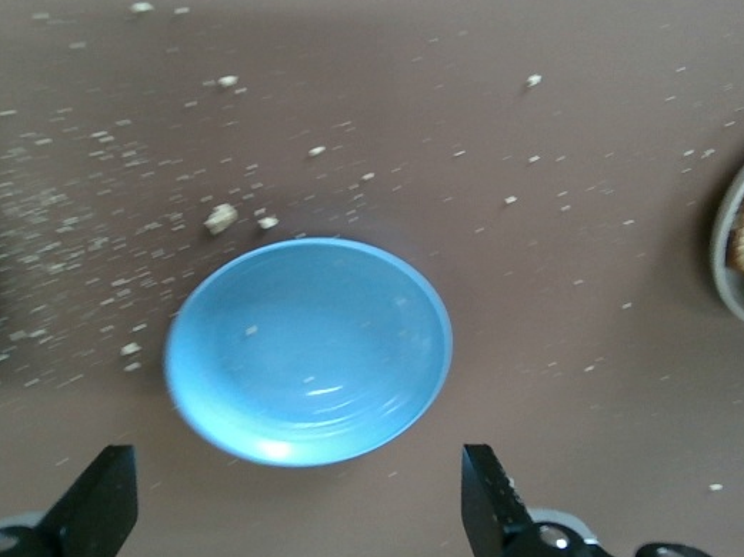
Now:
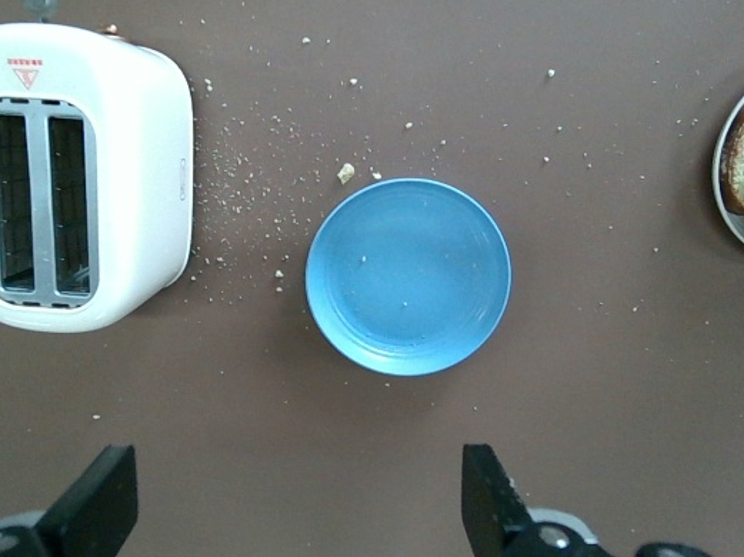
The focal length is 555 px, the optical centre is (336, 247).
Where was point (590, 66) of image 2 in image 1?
[590, 71]
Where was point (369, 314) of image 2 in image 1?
[260, 392]
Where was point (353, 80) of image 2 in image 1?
[227, 79]
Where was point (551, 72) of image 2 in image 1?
[534, 78]
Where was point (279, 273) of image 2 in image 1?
[130, 348]
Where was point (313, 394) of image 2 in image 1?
[190, 475]
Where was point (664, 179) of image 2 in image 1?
[655, 224]
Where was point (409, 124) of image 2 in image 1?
[317, 150]
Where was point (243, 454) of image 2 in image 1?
hidden
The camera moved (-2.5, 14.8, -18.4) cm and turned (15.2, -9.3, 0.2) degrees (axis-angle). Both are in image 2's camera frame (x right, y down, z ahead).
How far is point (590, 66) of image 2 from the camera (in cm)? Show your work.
Same point in image 1: (590, 71)
Lens distortion: small
With the camera's turn undone = (590, 71) rotated by (-15.2, 9.3, -0.2) degrees = (692, 214)
Parallax in y = 214 - 66 = 148 px
Pixels from centre = 214 - 247 = -33 px
Depth = (focal length × move down - pixels from centre × move ahead) / parallax = (555 × 14.8 - (-33) × (-18.4)) / 148 = (8214 - 607.2) / 148 = 7606.8 / 148 = 51.4 cm
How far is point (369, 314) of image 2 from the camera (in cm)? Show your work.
Same point in image 1: (260, 392)
Lens distortion: small
With the camera's turn undone = (260, 392) rotated by (-15.2, 9.3, -0.2) degrees = (348, 563)
Parallax in y = 563 - 314 = 249 px
Pixels from centre = 563 - 247 = 316 px
Depth = (focal length × move down - pixels from centre × move ahead) / parallax = (555 × 14.8 - 316 × (-18.4)) / 249 = (8214 - (-5814.4)) / 249 = 14028.4 / 249 = 56.3 cm
